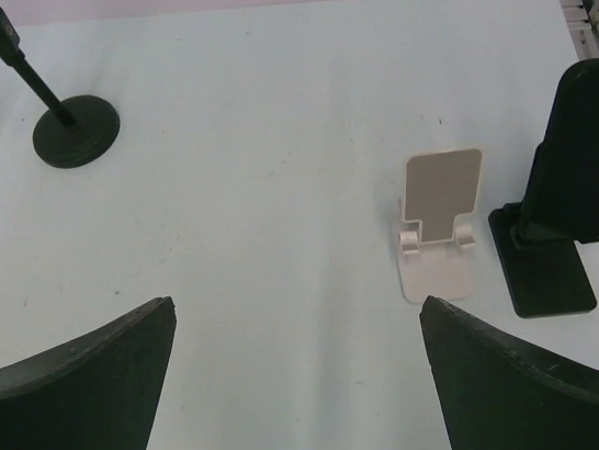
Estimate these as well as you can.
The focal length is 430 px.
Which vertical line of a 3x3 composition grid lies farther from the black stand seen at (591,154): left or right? left
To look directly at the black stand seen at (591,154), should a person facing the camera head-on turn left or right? left
